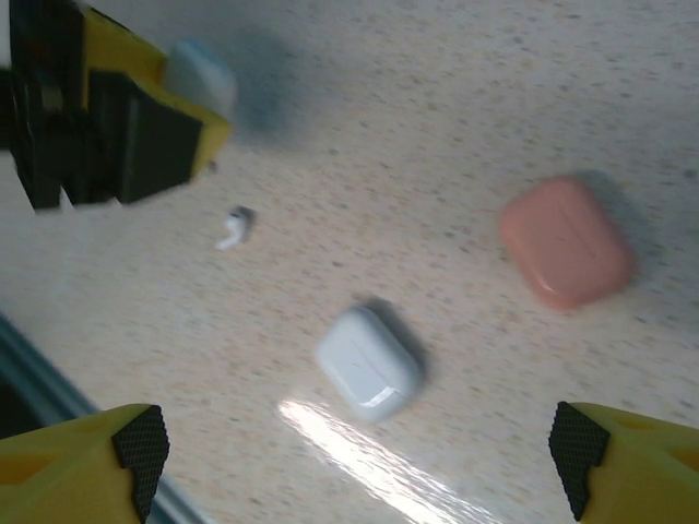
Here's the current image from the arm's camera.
### how far do I still have to push forward to be even with the closed salmon case at (566, 242)
In inches, please.
about 4.2 in

### I need to line up with the closed salmon case at (566, 242). How far sideways in inches?
right by 3.7 in

